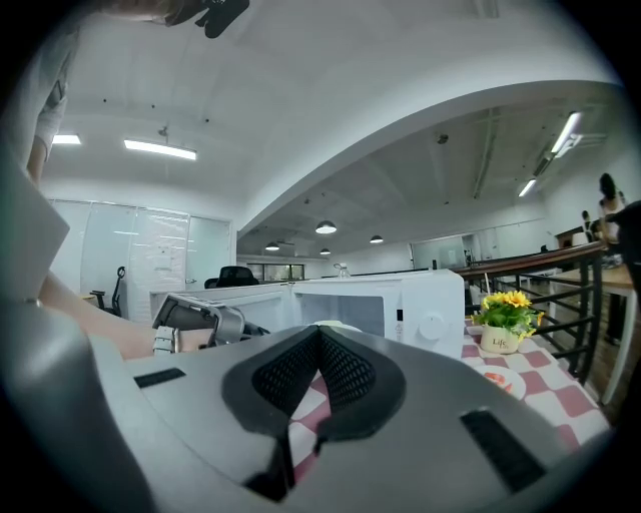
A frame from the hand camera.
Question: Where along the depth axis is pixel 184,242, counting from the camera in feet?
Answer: 8.1 feet.

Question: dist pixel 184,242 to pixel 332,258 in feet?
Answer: 15.6 feet.

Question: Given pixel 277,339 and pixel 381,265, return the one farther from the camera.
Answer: Pixel 381,265.

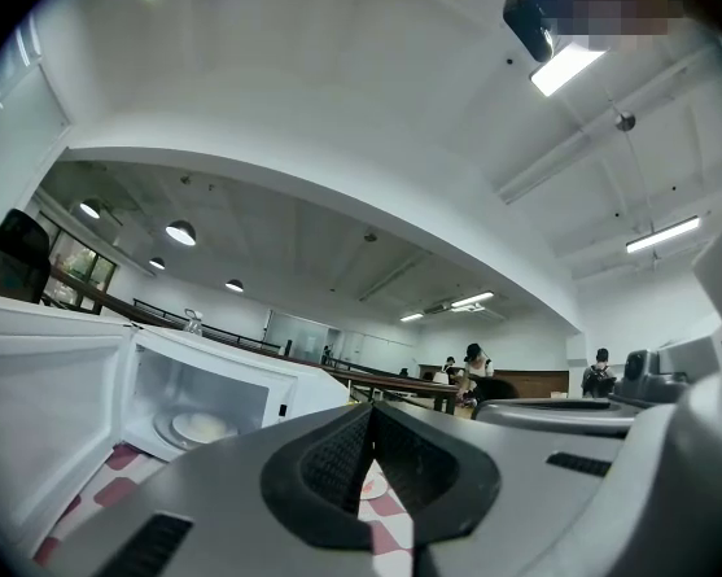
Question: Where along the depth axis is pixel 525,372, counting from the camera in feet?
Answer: 9.9 feet.

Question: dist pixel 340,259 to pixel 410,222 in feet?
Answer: 9.4 feet.

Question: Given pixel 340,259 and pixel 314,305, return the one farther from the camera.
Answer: Pixel 314,305.

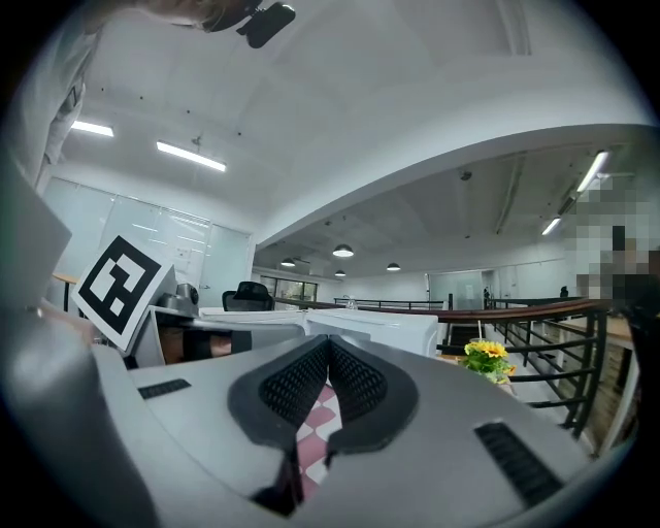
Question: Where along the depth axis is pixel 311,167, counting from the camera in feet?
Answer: 7.2 feet.

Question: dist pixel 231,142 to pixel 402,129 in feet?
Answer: 8.9 feet.

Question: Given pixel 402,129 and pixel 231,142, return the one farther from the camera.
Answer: Pixel 231,142.

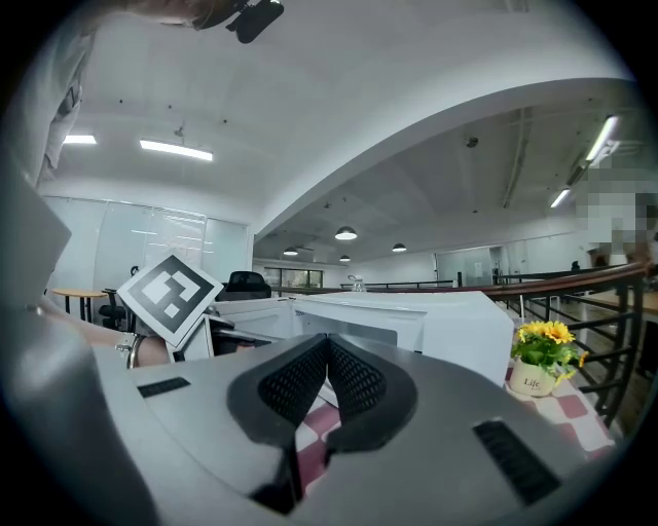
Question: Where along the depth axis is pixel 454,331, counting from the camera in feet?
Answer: 0.4 feet.

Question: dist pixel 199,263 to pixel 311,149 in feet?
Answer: 9.6 feet.

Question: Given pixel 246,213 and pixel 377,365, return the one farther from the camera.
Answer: Pixel 246,213.

